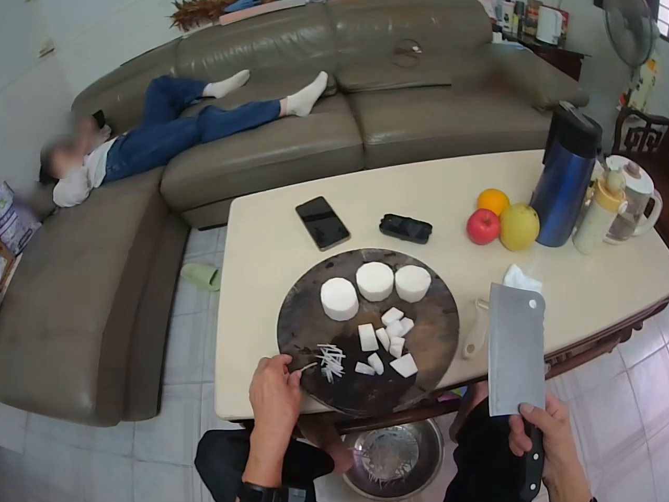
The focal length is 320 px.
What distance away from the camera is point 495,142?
1086mm

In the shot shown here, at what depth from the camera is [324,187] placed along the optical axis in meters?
0.810

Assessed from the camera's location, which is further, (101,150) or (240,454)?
(101,150)

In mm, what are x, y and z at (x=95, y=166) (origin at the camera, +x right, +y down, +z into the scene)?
(-1162, -423, 1212)

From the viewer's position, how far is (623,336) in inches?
28.30

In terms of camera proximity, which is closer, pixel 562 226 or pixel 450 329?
pixel 450 329

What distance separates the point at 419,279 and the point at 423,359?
5.34 inches

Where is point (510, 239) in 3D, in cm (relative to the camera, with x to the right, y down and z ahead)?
(37.7, -2.7, 61.7)

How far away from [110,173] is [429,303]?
4.774 ft

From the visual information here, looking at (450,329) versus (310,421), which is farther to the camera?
(310,421)

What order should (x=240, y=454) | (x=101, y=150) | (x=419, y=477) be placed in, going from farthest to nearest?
1. (x=101, y=150)
2. (x=419, y=477)
3. (x=240, y=454)

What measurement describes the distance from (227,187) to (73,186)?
0.920 m

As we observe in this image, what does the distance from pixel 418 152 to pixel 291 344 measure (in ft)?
2.903

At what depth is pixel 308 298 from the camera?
57.5 cm

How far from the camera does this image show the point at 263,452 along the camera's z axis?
0.335m

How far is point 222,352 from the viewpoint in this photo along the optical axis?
576 millimetres

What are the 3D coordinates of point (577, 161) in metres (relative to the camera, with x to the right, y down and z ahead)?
(0.469, -0.179, 0.477)

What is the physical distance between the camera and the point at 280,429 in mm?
356

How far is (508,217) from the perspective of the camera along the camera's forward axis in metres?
0.600

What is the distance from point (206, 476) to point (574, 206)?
830mm

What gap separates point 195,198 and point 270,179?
11.95 inches

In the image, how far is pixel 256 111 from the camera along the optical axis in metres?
1.215

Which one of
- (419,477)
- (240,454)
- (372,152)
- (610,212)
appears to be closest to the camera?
(240,454)
